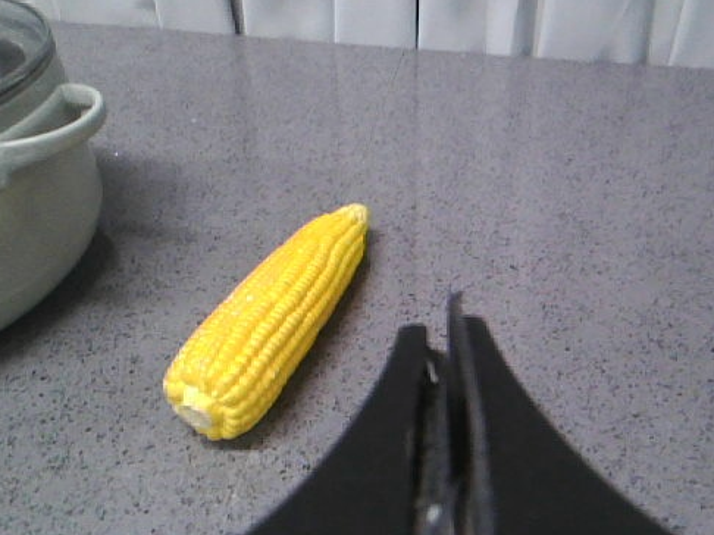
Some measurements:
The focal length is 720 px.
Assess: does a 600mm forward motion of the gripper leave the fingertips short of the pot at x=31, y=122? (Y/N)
N
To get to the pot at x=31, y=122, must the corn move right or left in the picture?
left
